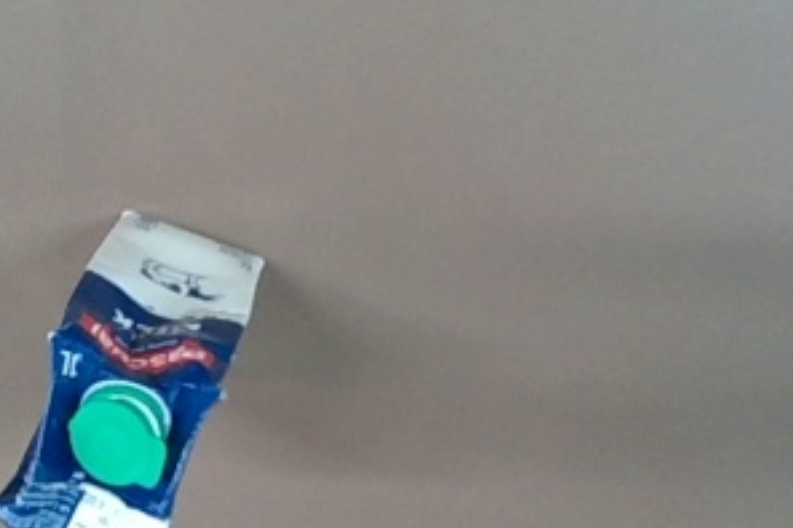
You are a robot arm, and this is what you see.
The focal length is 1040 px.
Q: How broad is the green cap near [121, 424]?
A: 0.033 m.
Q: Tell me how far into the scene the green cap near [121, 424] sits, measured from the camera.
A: 0.340 m.
